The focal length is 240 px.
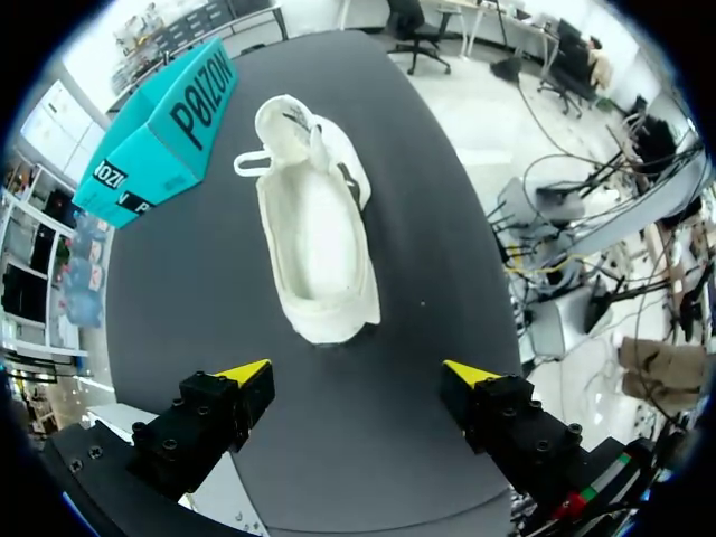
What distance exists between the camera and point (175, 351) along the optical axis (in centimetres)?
24.5

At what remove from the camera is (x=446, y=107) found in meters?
1.314

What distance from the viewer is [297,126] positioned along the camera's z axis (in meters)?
0.153

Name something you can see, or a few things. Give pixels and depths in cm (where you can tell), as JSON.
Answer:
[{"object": "shoebox", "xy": [162, 124]}, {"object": "shoe", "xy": [316, 239], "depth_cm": 18.4}]

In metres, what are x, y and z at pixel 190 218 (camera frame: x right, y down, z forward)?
(-0.262, -0.087, 0.294)

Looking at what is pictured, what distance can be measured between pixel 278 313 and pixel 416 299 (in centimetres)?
15.5

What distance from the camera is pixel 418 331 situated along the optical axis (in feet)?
0.795

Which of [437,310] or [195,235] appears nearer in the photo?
[437,310]

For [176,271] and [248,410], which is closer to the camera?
[248,410]

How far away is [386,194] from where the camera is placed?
28.4 centimetres

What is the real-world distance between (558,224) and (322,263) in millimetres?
1093

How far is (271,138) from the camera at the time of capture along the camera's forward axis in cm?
15.4

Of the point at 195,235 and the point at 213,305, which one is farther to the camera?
the point at 195,235

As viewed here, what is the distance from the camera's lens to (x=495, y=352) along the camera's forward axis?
0.758ft

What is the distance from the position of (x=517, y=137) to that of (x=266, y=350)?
1988mm

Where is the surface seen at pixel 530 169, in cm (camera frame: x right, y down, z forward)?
(117.2, -71.6, 117.8)

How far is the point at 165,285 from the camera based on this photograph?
27.0cm

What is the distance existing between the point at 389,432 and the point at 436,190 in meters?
0.298
